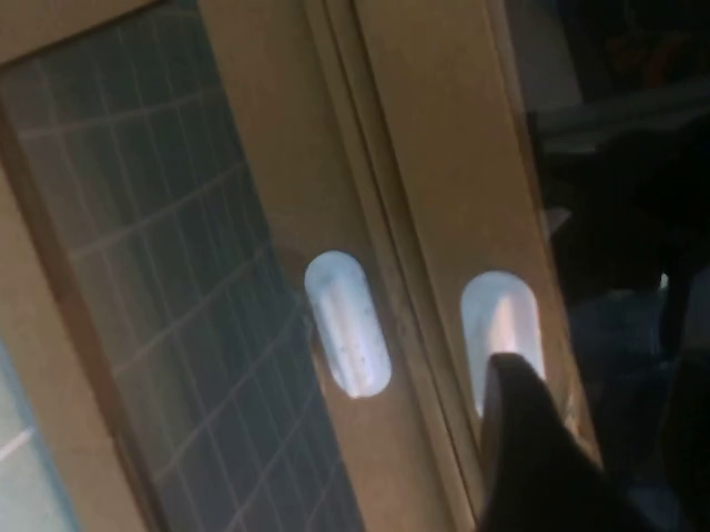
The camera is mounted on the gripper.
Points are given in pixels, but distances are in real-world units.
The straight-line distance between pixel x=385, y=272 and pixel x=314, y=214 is 0.024 m.
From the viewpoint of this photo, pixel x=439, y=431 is 0.187 m away.
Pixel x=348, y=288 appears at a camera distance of 0.179 m.
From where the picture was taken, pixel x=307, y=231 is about 0.179 m away.
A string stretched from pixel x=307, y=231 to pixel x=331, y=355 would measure 0.036 m.
